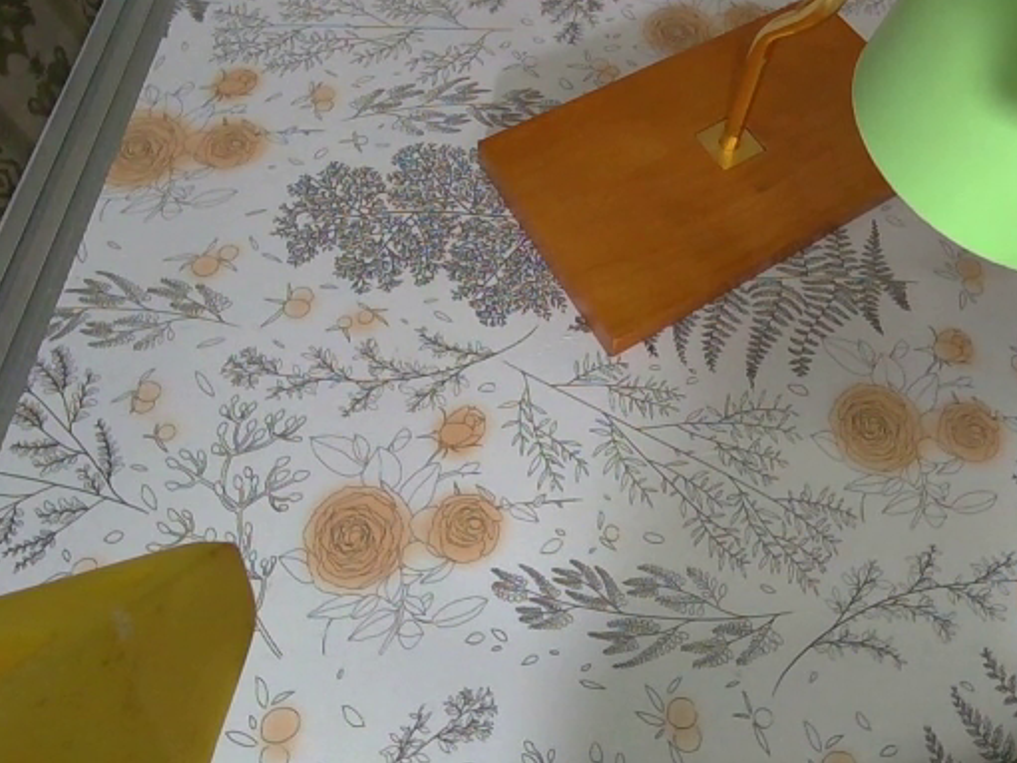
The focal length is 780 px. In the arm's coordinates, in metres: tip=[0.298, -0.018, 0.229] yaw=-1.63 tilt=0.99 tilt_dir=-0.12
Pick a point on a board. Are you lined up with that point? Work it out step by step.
Board: at (673, 190)
Where the gripper would land if lowered straight down: (582, 688)
Offset right in the image ≈ 0.039 m
Offset up in the image ≈ 0.206 m
Image right, in the arm's axes = (cos(yaw), sin(yaw)) = (cos(-1.63), sin(-1.63)) = (-0.059, -0.998)
Image up, in the arm's axes = (-sin(yaw), cos(yaw)) = (0.998, -0.059)
Move = offset right · image right + offset up · image up = 0.039 · (-0.059, -0.998) + 0.206 · (0.998, -0.059) = (0.203, -0.051) m
Target = tip + move = (0.298, -0.018) + (0.203, -0.051) = (0.501, -0.069) m
Distance to move = √(0.203² + (-0.051)²) = 0.209 m
Lined up (within 0.02 m)? 0.209 ≥ 0.02, so no
